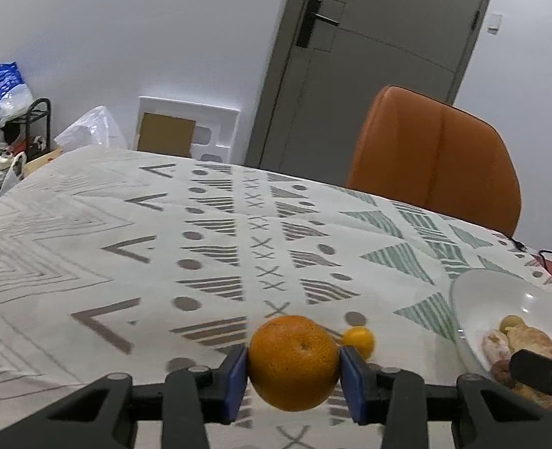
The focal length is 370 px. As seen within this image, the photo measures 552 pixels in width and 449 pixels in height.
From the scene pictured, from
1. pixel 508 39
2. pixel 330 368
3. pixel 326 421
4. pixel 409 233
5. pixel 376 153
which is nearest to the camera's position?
pixel 330 368

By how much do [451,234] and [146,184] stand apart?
394mm

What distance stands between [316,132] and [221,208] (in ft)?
4.53

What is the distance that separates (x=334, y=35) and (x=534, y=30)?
0.86 m

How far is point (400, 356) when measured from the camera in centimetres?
24.5

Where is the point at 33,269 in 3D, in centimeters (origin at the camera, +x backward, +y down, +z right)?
(-23.0, 2.8, -18.0)

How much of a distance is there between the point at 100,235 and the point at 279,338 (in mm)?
221

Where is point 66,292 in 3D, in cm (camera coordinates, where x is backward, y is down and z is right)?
(-21.9, 4.2, -14.2)

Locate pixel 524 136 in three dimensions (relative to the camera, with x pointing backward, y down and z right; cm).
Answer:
(-111.6, -35.3, 90.4)

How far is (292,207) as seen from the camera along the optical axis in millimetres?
411

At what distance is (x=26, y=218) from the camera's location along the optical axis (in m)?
0.28

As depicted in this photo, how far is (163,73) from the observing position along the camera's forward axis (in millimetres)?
1499

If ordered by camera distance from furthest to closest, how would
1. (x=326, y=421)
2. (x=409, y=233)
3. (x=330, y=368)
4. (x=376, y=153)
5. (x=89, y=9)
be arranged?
(x=89, y=9) > (x=376, y=153) > (x=409, y=233) > (x=326, y=421) > (x=330, y=368)

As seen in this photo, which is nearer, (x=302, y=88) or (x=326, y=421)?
(x=326, y=421)

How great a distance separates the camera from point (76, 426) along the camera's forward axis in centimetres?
6.1

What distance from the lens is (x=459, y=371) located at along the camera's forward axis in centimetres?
24.1

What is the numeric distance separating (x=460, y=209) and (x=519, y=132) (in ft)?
2.20

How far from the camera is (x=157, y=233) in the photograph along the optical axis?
0.31 meters

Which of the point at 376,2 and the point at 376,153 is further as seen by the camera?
the point at 376,2

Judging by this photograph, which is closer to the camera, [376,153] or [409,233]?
[409,233]

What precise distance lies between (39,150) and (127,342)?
5.622 ft

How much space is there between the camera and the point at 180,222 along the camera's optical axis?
335mm

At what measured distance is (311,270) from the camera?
0.31 meters
